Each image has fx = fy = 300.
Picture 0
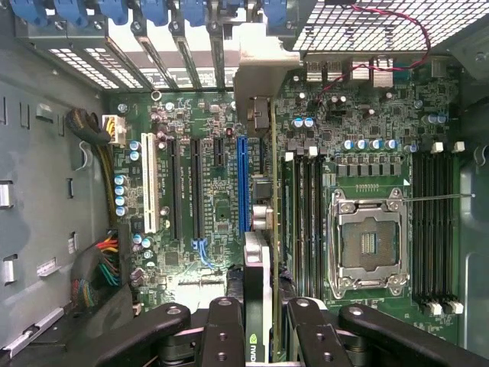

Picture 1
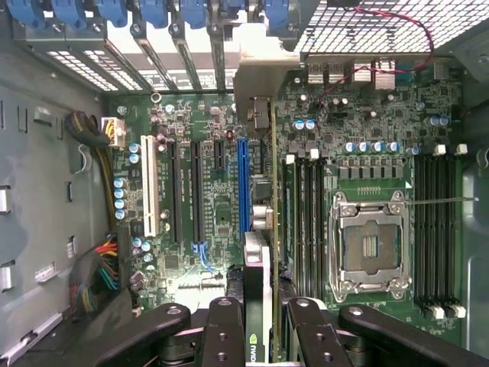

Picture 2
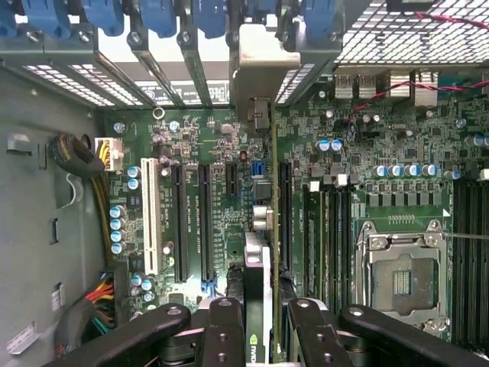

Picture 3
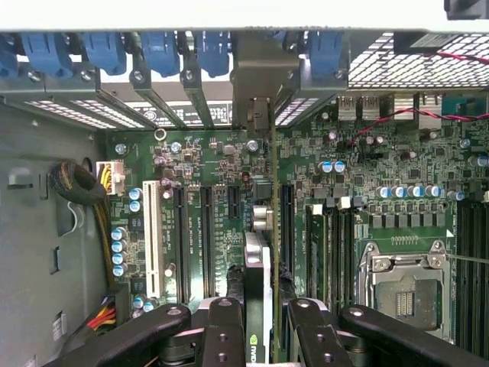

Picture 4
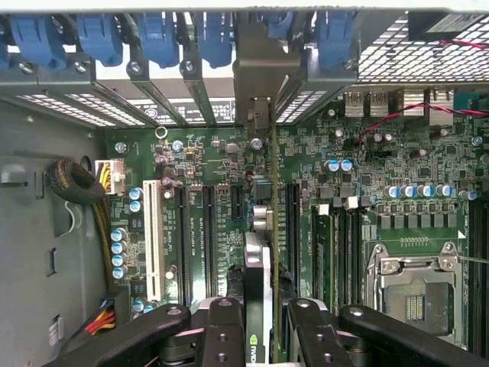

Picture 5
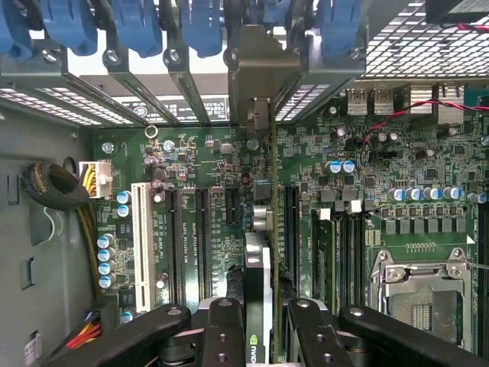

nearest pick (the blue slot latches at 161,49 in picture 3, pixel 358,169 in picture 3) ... blue slot latches at 161,49 in picture 3
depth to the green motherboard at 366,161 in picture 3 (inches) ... 9
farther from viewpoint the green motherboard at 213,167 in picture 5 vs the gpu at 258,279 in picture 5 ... green motherboard
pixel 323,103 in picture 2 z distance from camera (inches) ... 9
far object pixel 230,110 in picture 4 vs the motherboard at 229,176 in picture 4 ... motherboard at 229,176 in picture 4
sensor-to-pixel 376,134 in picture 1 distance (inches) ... 11
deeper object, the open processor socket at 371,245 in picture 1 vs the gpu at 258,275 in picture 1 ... open processor socket
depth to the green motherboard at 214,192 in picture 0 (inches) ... 11
